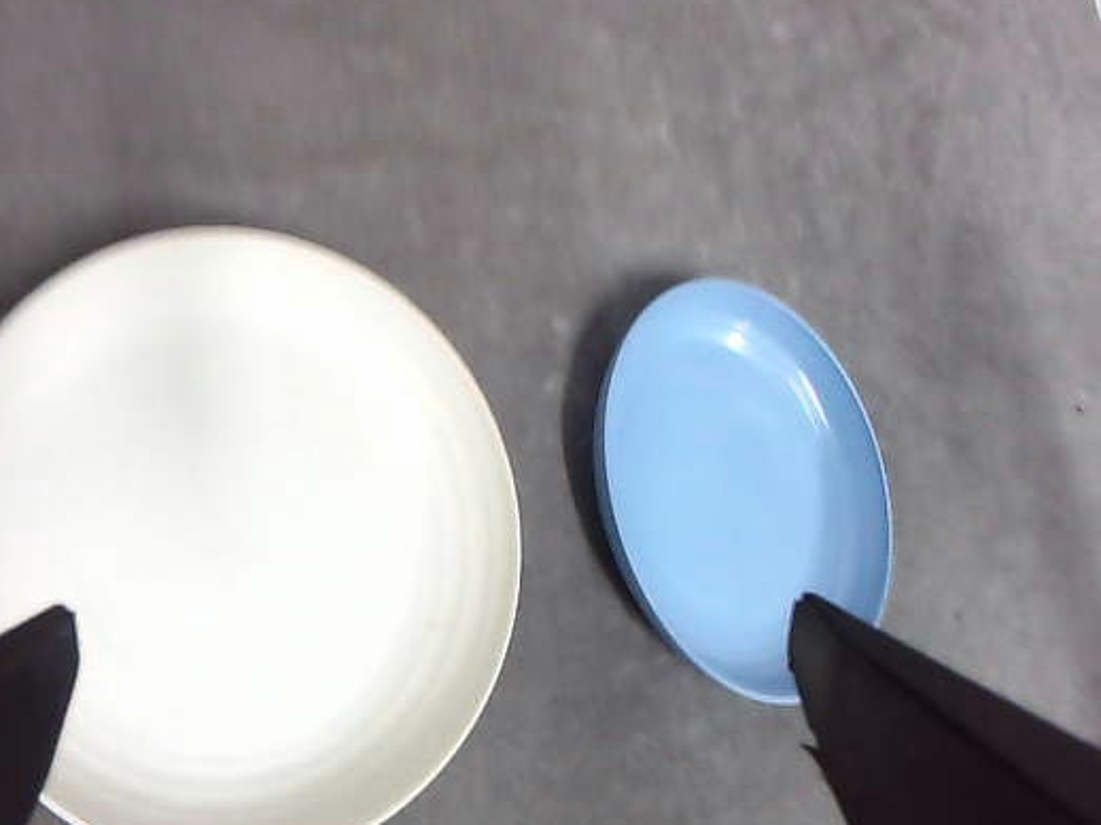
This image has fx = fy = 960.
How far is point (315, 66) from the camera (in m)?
0.40
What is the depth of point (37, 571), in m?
0.29
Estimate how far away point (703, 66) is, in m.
0.56
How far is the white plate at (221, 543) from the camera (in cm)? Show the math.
Actual size ≈ 20.1 cm
Opposite edges: (44, 285), (407, 802)
Size in pixels = √((407 - 44)² + (802 - 285)²) = 632 px
Depth = focal length × actual size / size in pixels = 960 × 20.1 / 632 = 30.5 cm
